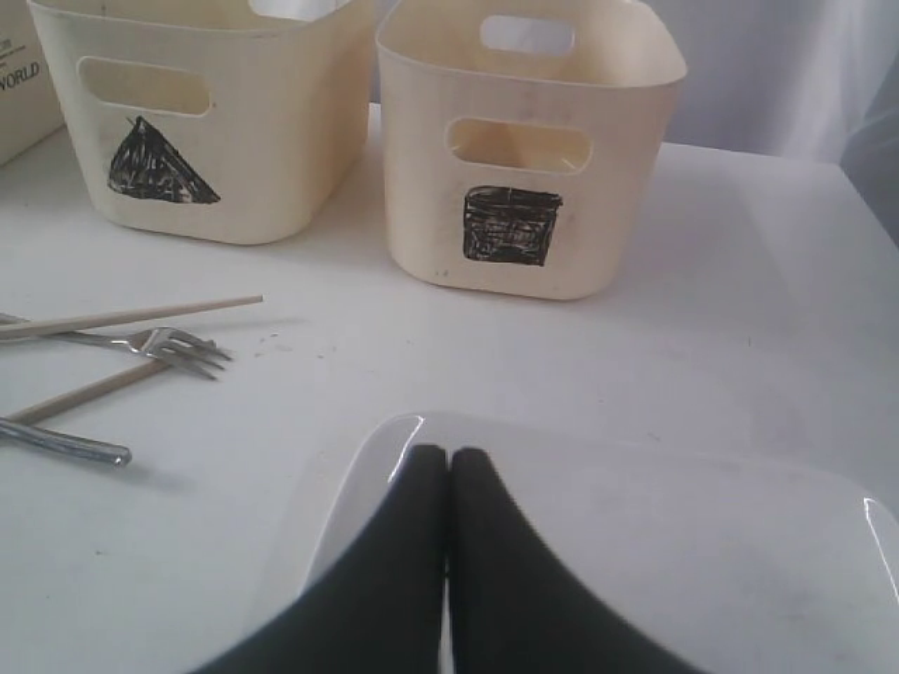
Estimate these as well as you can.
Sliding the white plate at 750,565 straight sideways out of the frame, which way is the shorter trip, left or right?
Right.
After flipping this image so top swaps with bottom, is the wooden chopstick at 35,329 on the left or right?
Left.
